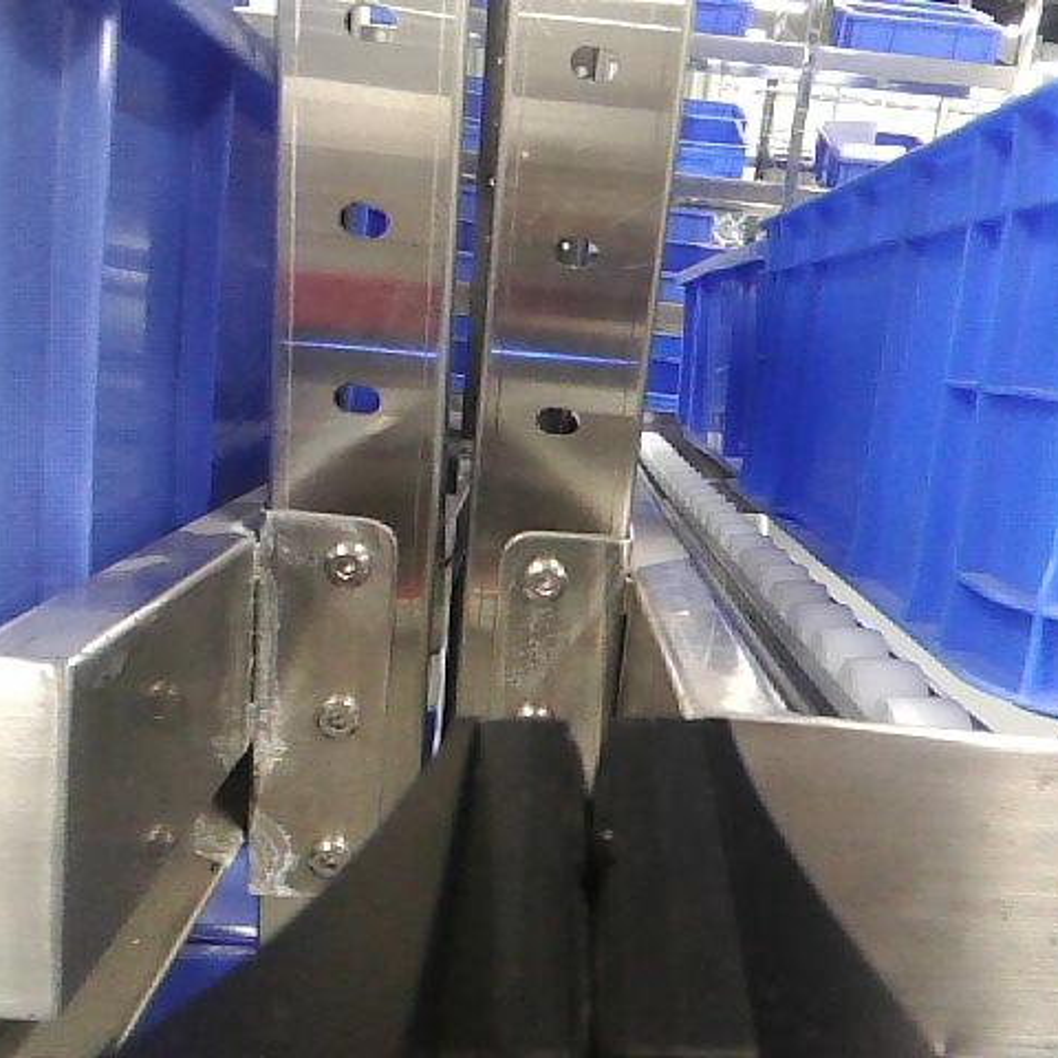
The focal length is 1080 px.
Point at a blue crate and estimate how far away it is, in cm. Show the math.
Position in the image: (1037, 375)
Endpoints: (990, 113), (990, 691)
Size in the image = 691 - 113 = 578 px
Physical size ~ 15.8 cm
Depth = focal length * physical size / size in the image = 1080 * 15.8 / 578 = 29.5 cm
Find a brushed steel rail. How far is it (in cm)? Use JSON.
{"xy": [948, 884], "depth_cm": 21.0}
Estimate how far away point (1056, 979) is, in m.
0.210
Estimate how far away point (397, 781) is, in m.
0.317
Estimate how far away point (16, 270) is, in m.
0.244
